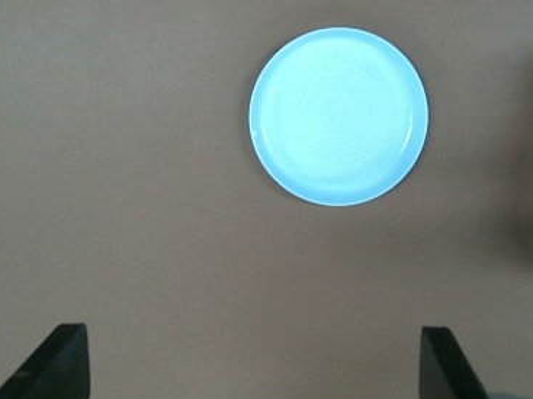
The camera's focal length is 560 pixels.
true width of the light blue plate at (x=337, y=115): 7.4 inches
